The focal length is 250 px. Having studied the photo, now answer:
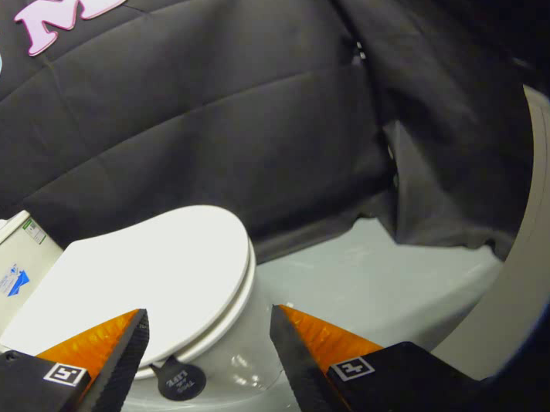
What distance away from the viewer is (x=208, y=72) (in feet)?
1.89

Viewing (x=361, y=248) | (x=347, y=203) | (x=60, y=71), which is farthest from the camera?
(x=347, y=203)

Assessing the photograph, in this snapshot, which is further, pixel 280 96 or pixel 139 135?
pixel 280 96

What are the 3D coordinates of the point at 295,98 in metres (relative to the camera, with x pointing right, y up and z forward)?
(0.076, 0.354, 0.677)

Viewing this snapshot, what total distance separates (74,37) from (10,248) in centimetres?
68.6

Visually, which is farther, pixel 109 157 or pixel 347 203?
pixel 347 203

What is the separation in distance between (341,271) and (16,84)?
1.21 meters

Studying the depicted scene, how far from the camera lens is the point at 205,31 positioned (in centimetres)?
51.2

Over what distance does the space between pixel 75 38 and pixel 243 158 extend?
67.6 cm

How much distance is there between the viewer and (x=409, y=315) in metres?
0.51

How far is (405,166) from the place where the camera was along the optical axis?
81.3cm

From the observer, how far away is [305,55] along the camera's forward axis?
0.62 metres

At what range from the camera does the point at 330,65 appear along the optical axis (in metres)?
0.65

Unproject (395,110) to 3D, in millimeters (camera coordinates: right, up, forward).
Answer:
(416, 346, 712)

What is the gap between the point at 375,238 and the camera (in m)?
0.81

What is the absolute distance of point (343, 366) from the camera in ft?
0.24

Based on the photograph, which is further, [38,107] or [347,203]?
[347,203]

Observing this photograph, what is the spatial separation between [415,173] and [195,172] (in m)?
0.74

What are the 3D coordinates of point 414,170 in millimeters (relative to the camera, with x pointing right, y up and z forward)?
(502, 137, 790)

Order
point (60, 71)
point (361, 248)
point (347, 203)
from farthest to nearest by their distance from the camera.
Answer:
point (347, 203)
point (361, 248)
point (60, 71)

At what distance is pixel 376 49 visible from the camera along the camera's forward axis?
58.1 centimetres

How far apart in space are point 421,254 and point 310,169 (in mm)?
476

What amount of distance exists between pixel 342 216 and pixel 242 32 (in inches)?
29.98
